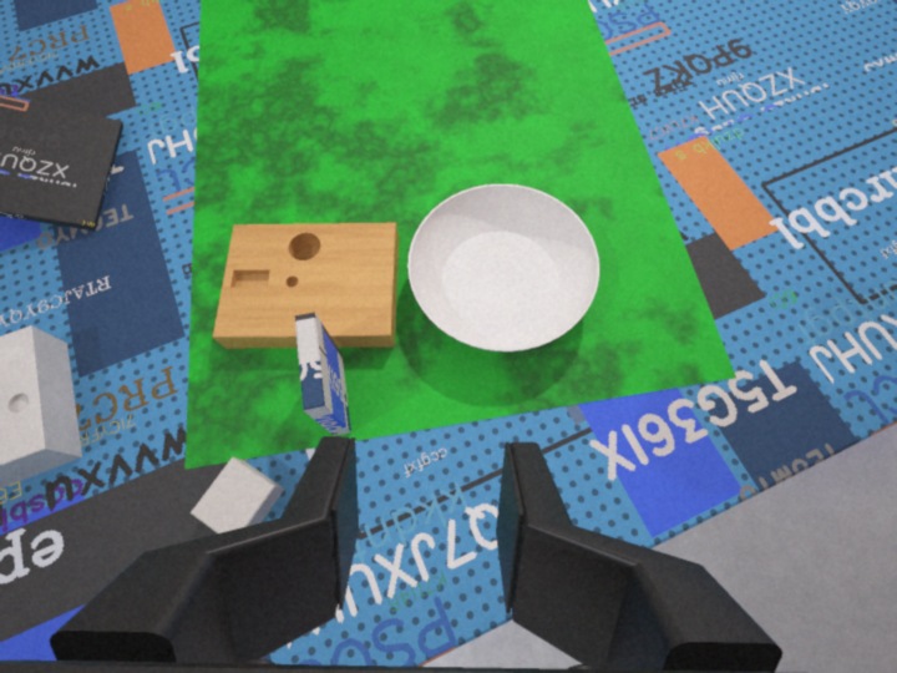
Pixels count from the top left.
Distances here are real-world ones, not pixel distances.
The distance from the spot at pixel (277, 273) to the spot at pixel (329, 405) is 110 mm.
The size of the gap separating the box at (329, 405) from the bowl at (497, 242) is 53 mm.
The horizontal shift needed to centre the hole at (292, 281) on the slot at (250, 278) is 26 mm.
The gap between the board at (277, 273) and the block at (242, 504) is 69 mm.
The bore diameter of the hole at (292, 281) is 8 mm.
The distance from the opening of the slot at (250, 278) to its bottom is 6 mm.
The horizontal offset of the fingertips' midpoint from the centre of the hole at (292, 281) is 168 mm.
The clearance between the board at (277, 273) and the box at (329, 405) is 4 mm.
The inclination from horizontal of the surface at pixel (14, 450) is 0 degrees.
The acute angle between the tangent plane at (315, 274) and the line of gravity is 90 degrees.
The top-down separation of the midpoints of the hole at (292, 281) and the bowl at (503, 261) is 129 mm.
